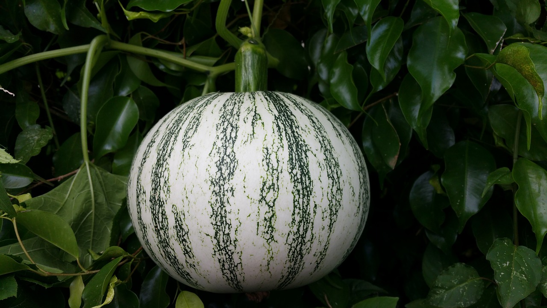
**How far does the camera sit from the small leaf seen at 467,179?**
0.551 m.

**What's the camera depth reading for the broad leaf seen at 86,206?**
0.576 m.

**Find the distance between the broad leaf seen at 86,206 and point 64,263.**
0.059 m.

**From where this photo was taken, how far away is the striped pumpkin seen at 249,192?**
0.457 m.

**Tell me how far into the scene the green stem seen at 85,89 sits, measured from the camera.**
0.582 m.

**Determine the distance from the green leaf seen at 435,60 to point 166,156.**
0.232 m.

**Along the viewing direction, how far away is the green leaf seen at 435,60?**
0.501 m.

